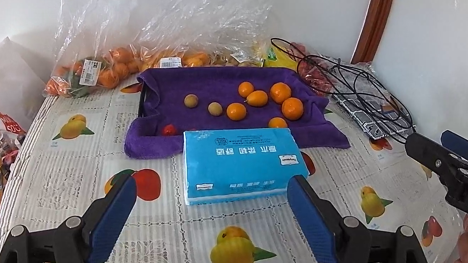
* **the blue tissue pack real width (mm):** 93
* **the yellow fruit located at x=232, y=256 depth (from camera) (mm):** 221
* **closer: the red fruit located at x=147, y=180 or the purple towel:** red fruit
